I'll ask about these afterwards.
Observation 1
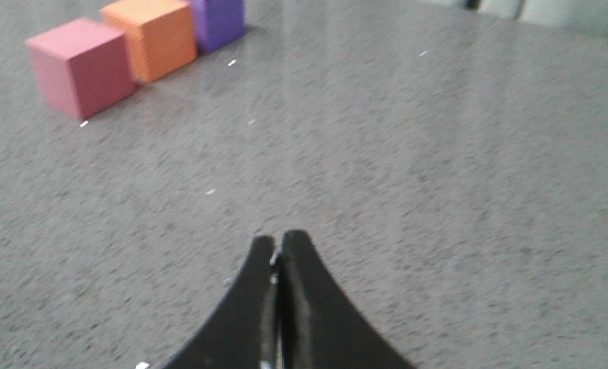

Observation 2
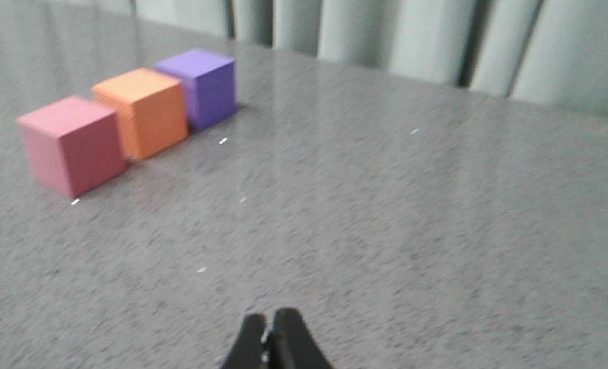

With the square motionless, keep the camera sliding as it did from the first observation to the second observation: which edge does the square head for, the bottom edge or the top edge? The bottom edge
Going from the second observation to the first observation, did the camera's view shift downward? Yes
